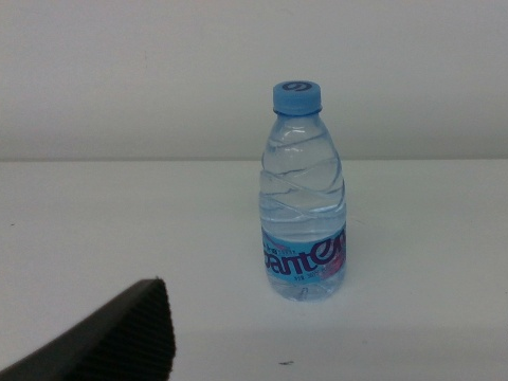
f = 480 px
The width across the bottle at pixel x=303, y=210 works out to 5.8 cm.
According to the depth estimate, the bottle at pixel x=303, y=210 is 31.8 cm from the camera.
